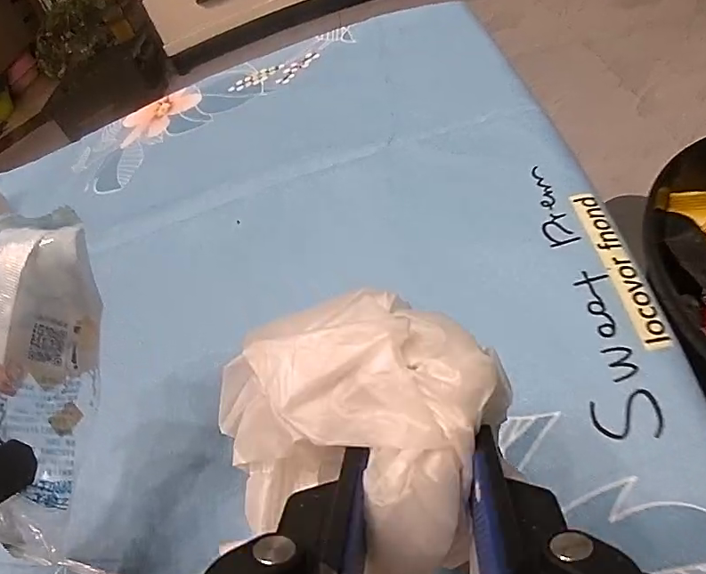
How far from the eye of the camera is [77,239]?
173mm

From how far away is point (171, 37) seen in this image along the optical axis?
172.9cm

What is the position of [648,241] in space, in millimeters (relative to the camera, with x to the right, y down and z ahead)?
(145, -24, 243)

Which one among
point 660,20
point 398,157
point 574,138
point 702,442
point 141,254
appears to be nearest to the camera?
point 702,442

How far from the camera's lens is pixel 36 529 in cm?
17.7

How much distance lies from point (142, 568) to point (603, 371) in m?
0.240

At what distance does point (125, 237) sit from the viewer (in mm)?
426

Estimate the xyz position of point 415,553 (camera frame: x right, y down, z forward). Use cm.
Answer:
(1.1, 5.2, 9.8)

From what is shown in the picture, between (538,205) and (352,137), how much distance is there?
16.3 cm

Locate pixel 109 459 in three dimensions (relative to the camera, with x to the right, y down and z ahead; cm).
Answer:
(-14.3, 9.7, 28.4)

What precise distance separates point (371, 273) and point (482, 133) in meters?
0.131

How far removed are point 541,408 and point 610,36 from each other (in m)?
1.282

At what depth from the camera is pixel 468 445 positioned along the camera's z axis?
10.4 centimetres

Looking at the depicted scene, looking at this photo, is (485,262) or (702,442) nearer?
(702,442)

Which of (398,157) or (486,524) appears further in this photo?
(398,157)

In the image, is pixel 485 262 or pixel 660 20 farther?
pixel 660 20

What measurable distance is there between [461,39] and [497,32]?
3.356ft

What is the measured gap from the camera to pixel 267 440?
0.378ft

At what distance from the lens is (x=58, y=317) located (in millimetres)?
174

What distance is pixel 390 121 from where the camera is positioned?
0.397 metres

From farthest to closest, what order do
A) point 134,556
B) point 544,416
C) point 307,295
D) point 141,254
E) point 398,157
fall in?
point 141,254 → point 398,157 → point 307,295 → point 134,556 → point 544,416

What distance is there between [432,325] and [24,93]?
371.9 centimetres

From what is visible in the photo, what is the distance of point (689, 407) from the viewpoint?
192 mm
